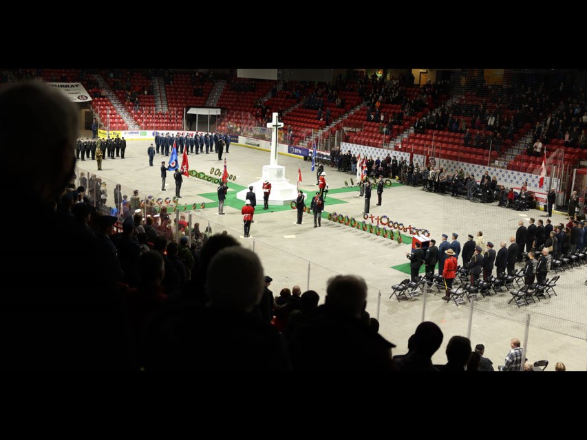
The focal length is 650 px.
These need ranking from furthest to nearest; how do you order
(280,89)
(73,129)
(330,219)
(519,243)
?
(280,89)
(330,219)
(519,243)
(73,129)

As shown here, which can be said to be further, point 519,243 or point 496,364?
point 519,243

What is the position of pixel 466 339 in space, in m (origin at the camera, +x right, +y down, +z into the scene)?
(1.13, 0.78, 4.26)

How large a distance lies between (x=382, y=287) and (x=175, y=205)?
840 cm

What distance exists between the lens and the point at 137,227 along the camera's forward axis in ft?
39.8

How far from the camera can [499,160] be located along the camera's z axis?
27521 mm

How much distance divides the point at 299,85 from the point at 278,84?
203 centimetres

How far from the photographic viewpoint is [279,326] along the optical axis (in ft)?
27.6

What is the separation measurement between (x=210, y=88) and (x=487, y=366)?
1553 inches

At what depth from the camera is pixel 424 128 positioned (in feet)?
106

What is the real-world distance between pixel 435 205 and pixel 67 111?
80.1ft

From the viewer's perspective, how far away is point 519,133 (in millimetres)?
28578

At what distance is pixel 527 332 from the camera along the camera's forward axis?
1001 cm

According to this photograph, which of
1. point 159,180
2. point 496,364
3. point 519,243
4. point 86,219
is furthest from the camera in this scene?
point 159,180

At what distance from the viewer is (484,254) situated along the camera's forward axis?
15.2m

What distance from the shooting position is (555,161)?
993 inches

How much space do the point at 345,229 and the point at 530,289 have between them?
7069 millimetres

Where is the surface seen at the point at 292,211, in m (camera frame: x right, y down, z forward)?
(-0.02, -0.30, 23.02)

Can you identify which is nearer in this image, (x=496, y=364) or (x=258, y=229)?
(x=496, y=364)

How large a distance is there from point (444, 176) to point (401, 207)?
4.30 m

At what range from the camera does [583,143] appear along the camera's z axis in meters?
25.7

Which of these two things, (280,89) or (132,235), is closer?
(132,235)

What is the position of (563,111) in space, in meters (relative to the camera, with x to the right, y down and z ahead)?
(11.65, -4.68, 28.16)
